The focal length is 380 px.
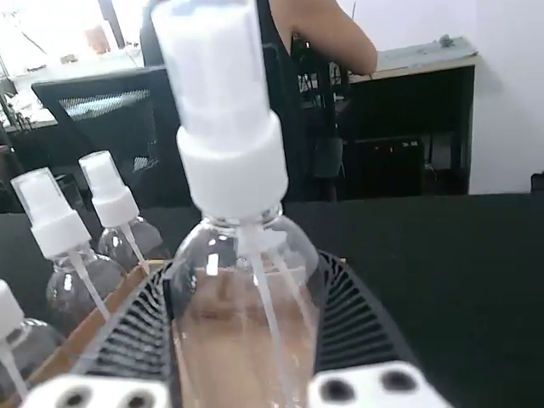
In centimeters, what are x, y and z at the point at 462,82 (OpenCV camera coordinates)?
(78.2, -46.8, 154.7)

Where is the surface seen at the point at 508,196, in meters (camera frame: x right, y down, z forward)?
(0.225, -0.002, 0.361)

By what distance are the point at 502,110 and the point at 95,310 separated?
171.9 centimetres

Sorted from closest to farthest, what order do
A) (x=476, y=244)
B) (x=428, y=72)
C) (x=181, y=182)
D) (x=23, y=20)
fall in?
1. (x=476, y=244)
2. (x=181, y=182)
3. (x=428, y=72)
4. (x=23, y=20)

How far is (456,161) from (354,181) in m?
0.44

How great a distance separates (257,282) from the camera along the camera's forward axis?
10.8cm

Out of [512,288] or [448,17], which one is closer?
[512,288]

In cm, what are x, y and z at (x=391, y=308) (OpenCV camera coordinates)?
(8.5, 7.4, 26.3)

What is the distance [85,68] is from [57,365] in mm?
2455

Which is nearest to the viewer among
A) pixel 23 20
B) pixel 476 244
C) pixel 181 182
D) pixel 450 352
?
pixel 450 352

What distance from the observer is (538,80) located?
4.578 feet

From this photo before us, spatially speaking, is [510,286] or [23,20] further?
[23,20]

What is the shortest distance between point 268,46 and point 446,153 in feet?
4.51

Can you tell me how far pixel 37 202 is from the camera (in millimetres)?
179

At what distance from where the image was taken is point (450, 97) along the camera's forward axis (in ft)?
5.19

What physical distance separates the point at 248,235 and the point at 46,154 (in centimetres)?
240.3

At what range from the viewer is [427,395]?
73mm

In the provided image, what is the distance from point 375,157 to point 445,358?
1.55m

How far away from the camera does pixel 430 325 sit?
24.5cm

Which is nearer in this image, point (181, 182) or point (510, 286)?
point (510, 286)

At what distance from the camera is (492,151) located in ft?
5.26

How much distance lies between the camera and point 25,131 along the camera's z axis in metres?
2.07

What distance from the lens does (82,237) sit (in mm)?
190
